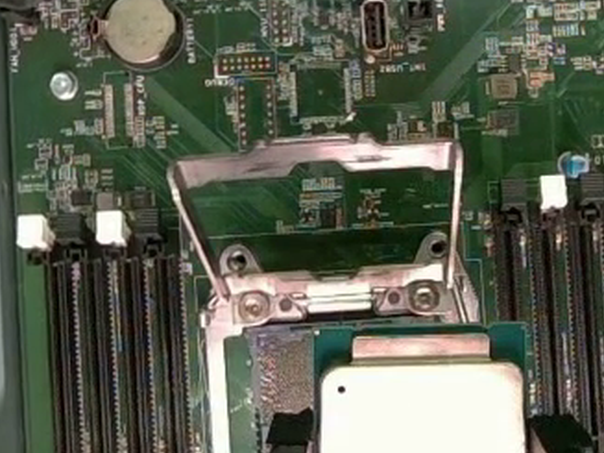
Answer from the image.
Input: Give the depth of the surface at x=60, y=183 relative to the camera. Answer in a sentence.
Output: Measured from the camera, the surface at x=60, y=183 is 21.3 cm away.
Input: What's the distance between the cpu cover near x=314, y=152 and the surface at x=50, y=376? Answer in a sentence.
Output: Measured in 3D, the distance from the cpu cover near x=314, y=152 to the surface at x=50, y=376 is 9.6 cm.
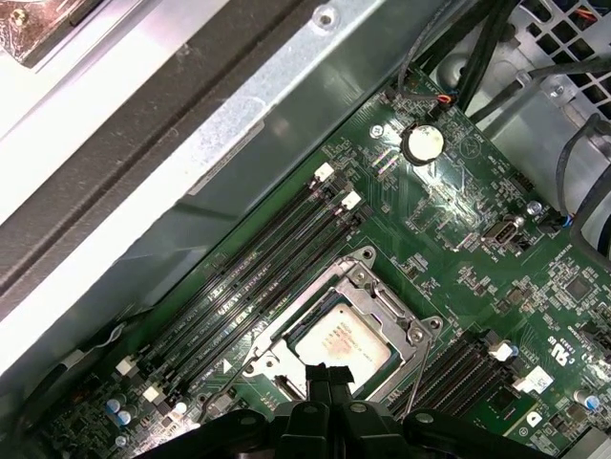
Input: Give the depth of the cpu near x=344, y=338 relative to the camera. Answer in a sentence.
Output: Measured from the camera, the cpu near x=344, y=338 is 20.8 cm away.
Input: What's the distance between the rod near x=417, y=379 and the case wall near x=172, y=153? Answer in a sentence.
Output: Measured in 3D, the distance from the rod near x=417, y=379 to the case wall near x=172, y=153 is 19.8 cm.
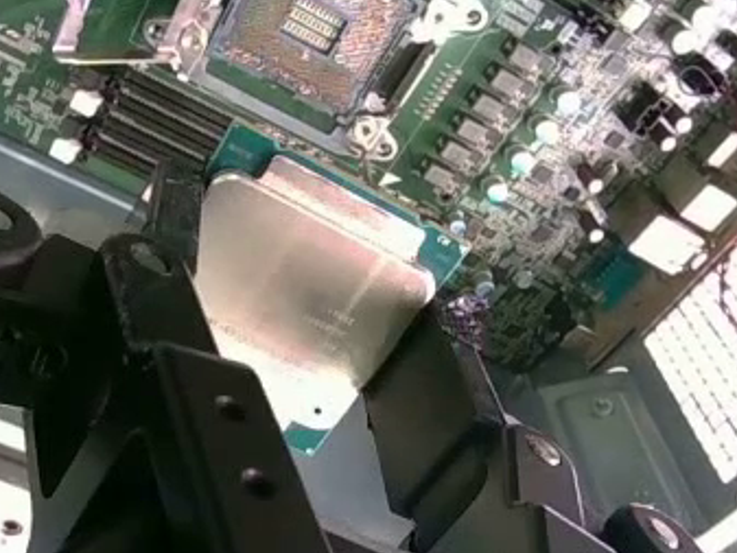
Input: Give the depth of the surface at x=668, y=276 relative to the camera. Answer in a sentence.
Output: Measured from the camera, the surface at x=668, y=276 is 34.7 cm away.
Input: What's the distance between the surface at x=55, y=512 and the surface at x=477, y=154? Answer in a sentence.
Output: Measured in 3D, the distance from the surface at x=55, y=512 to the surface at x=477, y=154 is 26.1 cm.
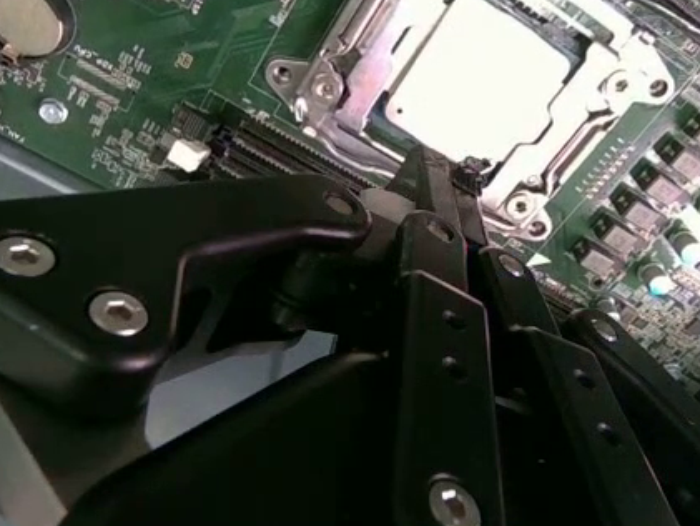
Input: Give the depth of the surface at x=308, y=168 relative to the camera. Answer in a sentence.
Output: Measured from the camera, the surface at x=308, y=168 is 20.4 cm away.
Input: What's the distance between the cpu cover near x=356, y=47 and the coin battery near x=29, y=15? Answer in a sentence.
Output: Measured in 3D, the distance from the cpu cover near x=356, y=47 to the coin battery near x=29, y=15 is 8.9 cm.
